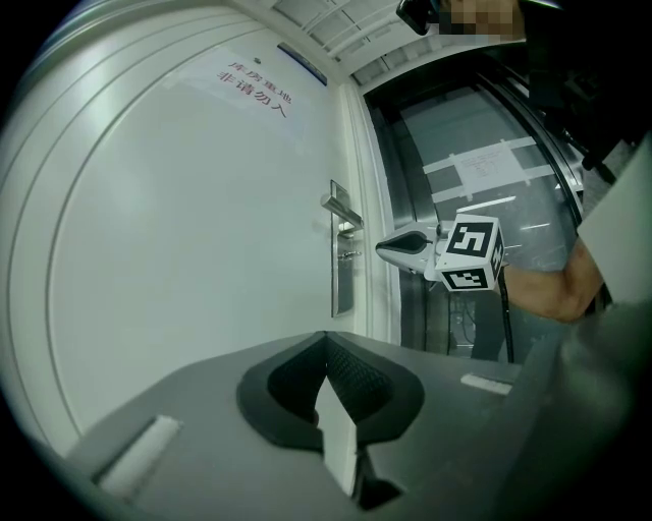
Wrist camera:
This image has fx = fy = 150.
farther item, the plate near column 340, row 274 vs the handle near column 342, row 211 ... the plate
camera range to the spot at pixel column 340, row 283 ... 33.1 centimetres
